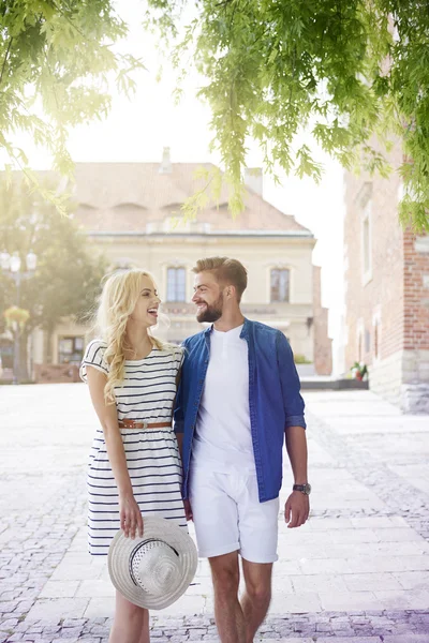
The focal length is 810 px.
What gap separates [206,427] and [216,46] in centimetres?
292

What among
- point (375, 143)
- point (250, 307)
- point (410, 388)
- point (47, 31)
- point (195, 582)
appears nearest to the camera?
point (47, 31)

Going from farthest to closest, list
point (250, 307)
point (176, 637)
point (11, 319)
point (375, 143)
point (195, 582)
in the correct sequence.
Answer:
point (250, 307)
point (11, 319)
point (375, 143)
point (195, 582)
point (176, 637)

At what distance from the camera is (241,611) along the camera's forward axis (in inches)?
131

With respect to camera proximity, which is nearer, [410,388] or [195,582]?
[195,582]

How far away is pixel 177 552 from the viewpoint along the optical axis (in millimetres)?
3252

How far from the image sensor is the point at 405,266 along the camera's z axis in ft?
62.0

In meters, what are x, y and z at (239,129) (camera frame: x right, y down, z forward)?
(0.16, -1.24, 5.22)

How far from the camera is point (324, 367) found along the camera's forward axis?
5238 cm

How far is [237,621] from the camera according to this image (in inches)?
130

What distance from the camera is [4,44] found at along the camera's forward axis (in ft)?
13.0

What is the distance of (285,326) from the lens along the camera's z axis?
47812 millimetres

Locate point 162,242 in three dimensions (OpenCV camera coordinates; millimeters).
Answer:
(-3092, -4685, 48250)

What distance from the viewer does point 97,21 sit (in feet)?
12.7

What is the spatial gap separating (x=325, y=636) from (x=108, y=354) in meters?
1.84

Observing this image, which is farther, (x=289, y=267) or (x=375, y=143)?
(x=289, y=267)

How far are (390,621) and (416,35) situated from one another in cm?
321

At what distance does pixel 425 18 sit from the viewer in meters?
4.45

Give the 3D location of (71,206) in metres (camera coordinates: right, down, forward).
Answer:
(-7.39, -5.95, 41.88)

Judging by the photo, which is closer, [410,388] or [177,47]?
[177,47]

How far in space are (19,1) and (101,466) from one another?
1998mm

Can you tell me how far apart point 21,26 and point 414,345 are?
53.5 feet

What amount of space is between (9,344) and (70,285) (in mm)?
7042
